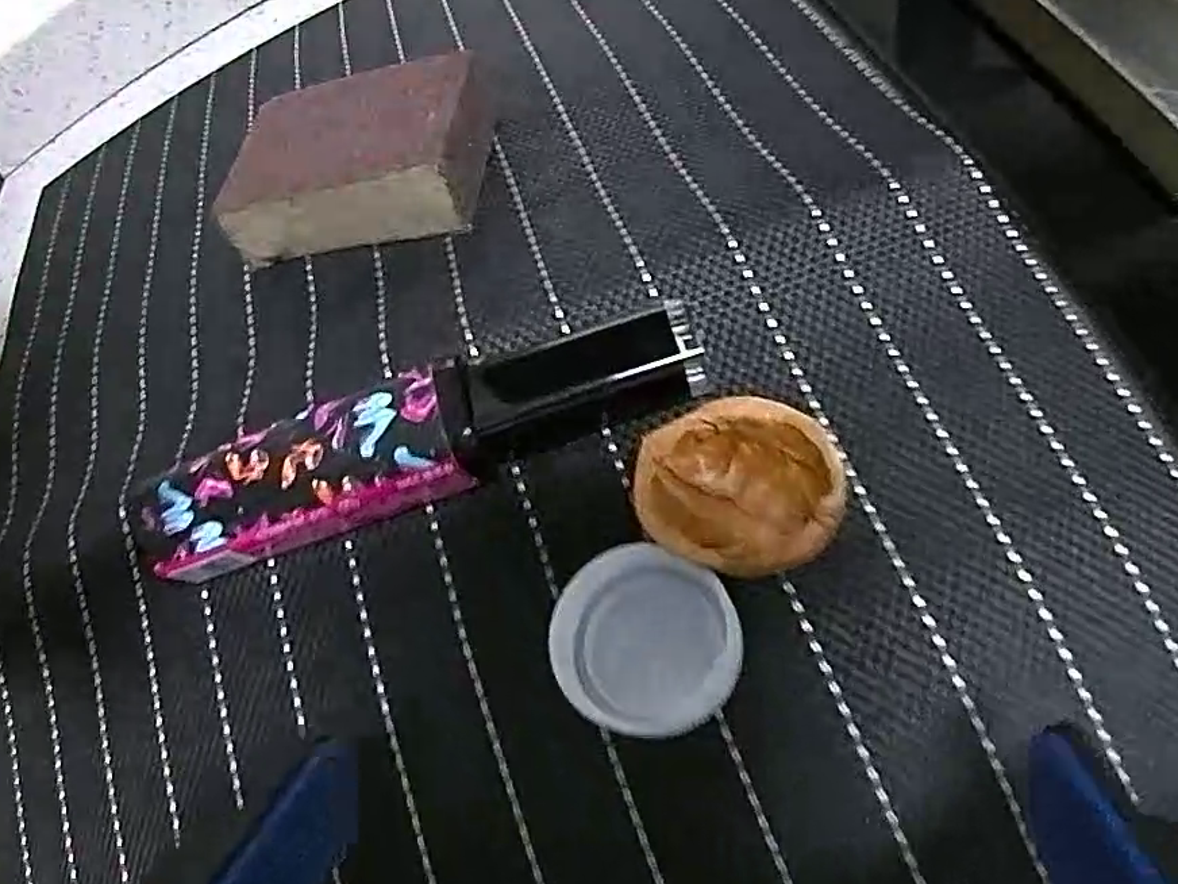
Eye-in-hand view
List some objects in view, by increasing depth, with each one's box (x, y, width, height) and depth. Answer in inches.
1. gray plastic bottle cap: [548, 542, 195, 197], 5.4 in
2. brown walnut shell: [632, 396, 216, 181], 5.6 in
3. brown sponge block: [213, 51, 280, 213], 7.1 in

